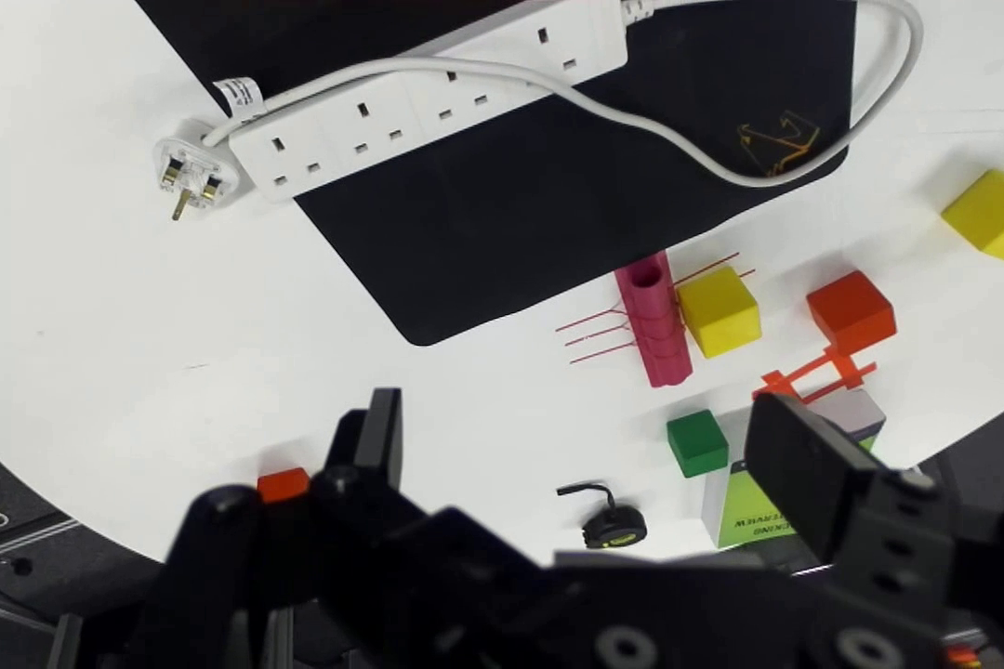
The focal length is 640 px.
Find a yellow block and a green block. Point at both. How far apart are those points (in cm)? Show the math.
Yellow block: pixel (719, 311), depth ≈ 52.5 cm
Green block: pixel (697, 444), depth ≈ 69.9 cm
Offset in the image plane ≈ 14.9 cm
Depth offset = 69.9 − 52.5 = 17.4 cm
Distance = √(offset in the image plane² + depth offset²) = √(14.9² + 17.4²) = 22.9 cm
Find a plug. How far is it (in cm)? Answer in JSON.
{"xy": [197, 175], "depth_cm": 38.1}
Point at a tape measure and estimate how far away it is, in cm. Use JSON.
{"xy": [614, 526], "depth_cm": 84.3}
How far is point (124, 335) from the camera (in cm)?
49.7
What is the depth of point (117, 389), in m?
0.54
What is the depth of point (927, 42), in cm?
42.4
